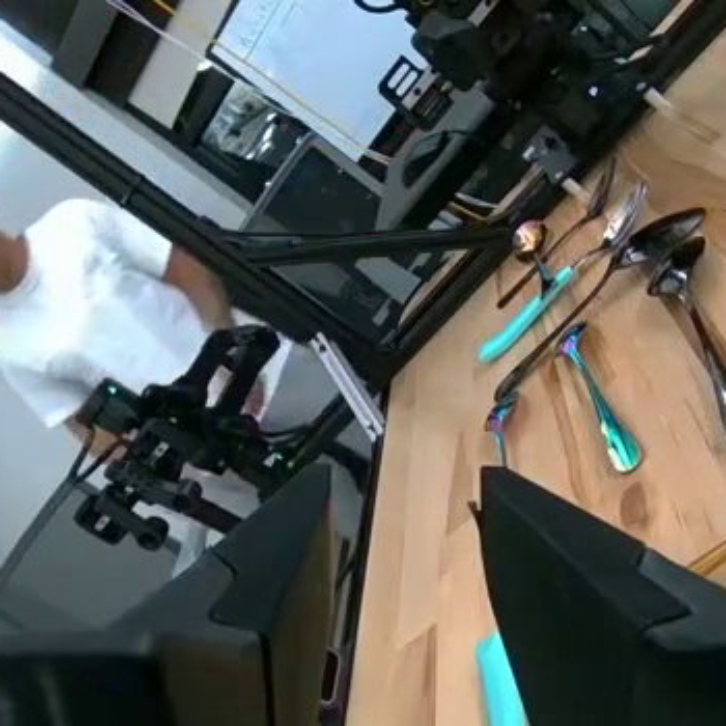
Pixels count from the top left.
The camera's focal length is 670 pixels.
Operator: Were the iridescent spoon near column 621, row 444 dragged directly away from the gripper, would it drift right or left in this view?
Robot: Right.
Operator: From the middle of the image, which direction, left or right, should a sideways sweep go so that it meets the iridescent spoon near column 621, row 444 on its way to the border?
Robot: Right.
